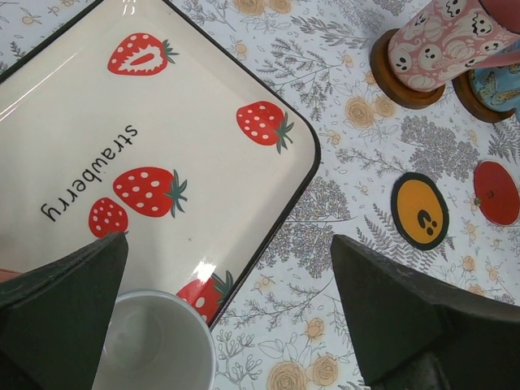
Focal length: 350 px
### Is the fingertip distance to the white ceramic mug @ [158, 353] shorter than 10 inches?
yes

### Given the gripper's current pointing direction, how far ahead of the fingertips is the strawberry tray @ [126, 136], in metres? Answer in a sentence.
In the gripper's forward direction, the gap from the tips to the strawberry tray @ [126, 136] measures 0.167 metres.

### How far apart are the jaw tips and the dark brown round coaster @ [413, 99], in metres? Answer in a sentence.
Measured from the fingertips, the dark brown round coaster @ [413, 99] is 0.387 metres away.

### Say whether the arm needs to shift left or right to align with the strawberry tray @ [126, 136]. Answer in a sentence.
Relative to the end effector, the strawberry tray @ [126, 136] falls on the left.

